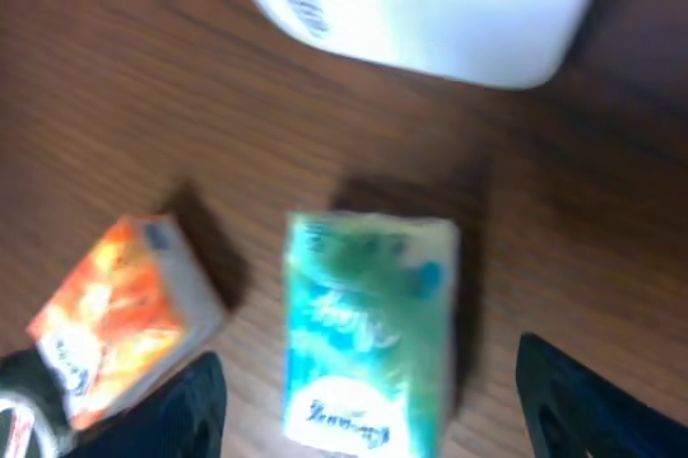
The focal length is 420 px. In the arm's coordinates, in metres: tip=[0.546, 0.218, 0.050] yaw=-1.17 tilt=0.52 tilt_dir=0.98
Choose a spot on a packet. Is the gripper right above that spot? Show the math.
Packet: pixel (368, 261)
Spot straight below the gripper: (379, 353)
Error right in the picture ≈ -0.004 m
Error up in the picture ≈ 0.024 m
Picture right, in the arm's axes = (cos(yaw), sin(yaw)) = (cos(-1.17), sin(-1.17)) = (0.390, -0.921)
Picture up, in the arm's axes = (-sin(yaw), cos(yaw)) = (0.921, 0.390)
Move = error right * picture right + error up * picture up = -0.004 * (0.390, -0.921) + 0.024 * (0.921, 0.390) = (0.021, 0.013) m
Target = tip + move = (0.546, 0.218) + (0.021, 0.013) = (0.567, 0.231) m
Distance to move = sqrt(0.021^2 + 0.013^2) = 0.025 m
Lined up (within 0.02 m)? 0.025 >= 0.02, so no
